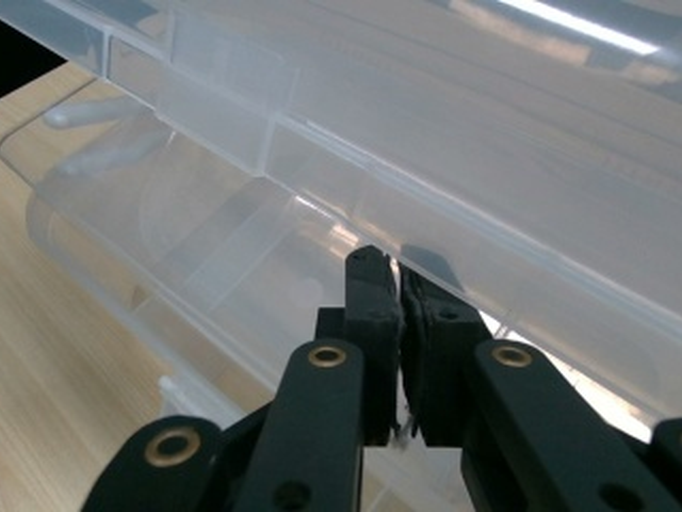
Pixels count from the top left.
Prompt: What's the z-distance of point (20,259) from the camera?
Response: Approximately 13.2 inches.

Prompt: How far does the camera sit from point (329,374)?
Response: Approximately 3.0 inches.

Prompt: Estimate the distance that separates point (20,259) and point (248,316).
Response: Approximately 7.0 inches.

